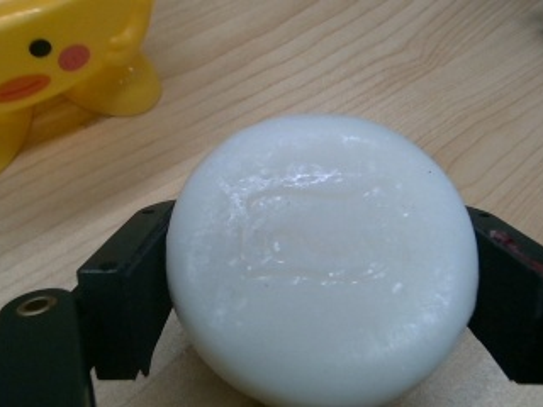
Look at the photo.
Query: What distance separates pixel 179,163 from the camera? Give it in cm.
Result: 14.2 cm
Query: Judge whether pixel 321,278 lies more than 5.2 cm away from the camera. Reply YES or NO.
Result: YES
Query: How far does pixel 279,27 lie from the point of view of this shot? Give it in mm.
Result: 180 mm
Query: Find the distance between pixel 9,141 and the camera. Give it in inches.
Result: 5.4 in
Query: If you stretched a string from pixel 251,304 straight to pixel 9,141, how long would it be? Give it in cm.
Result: 12.4 cm
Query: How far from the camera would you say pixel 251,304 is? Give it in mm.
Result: 67 mm
